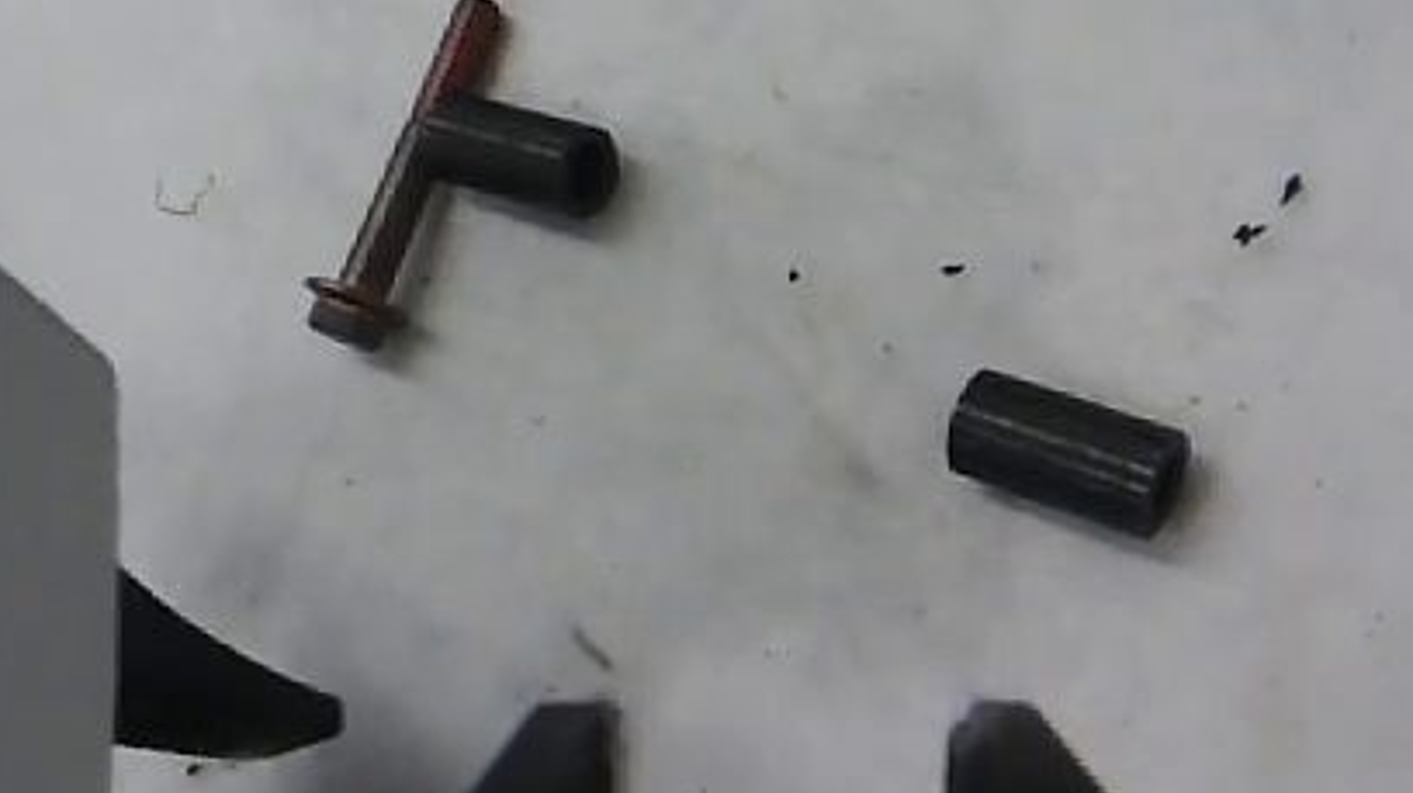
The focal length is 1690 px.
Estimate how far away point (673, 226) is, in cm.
31.6
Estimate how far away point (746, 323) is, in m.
0.305
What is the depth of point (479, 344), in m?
0.327
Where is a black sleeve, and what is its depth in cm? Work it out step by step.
Pixel: (1068, 451)
Edge pixels: (950, 414), (1183, 492)
Apparent size = sqrt((1183 - 950)^2 + (492 - 414)^2) = 246 px
Actual size: about 3.8 cm
Distance from the camera = focal length * actual size / apparent size = 1690 * 3.8 / 246 = 26.1 cm
